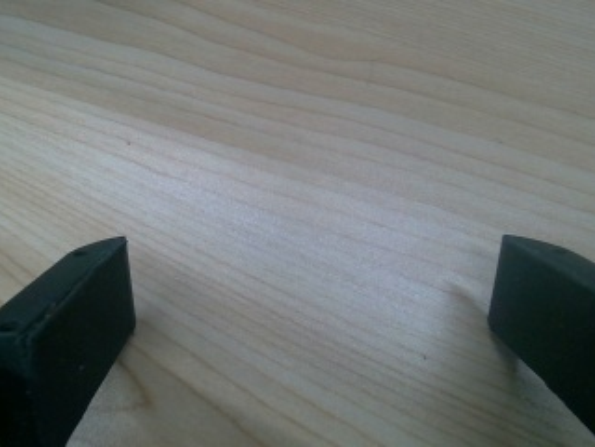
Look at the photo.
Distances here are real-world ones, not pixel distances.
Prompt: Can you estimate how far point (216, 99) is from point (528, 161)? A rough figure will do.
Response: ~106 mm.

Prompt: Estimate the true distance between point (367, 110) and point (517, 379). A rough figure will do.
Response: ~92 mm.

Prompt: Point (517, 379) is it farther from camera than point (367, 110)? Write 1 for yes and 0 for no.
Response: 0

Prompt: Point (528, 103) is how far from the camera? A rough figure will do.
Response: ~145 mm.

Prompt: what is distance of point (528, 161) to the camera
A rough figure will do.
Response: ~134 mm.

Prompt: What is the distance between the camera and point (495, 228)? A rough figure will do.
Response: ~122 mm.

